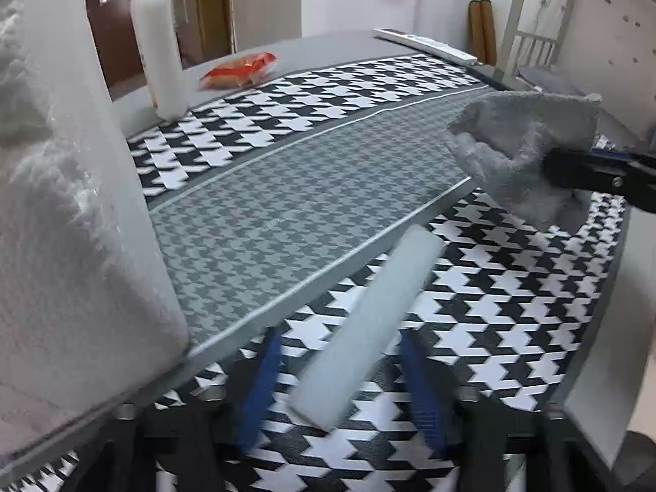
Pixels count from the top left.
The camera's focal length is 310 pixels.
- A person stands across from the camera looking straight at it. To that person, is the red packet at <238, 69> on the left or right side of the white foam strip?
- right
- Looking at this photo, which side of the white foam strip holds the pump bottle at <157, 44>, left or right?
- left
- If they were exactly equal in size, which would fill less of the frame: the white foam strip or the red packet at <238, 69>?
- the red packet
- Which fits the blank to make this false, farther from or closer to: 'the red packet at <238, 69> is ___ the camera than the pump bottle at <157, 44>'?
- closer to
- Should the camera swing right or left to carry the pump bottle at <157, 44> away from the centre of the view?
- right
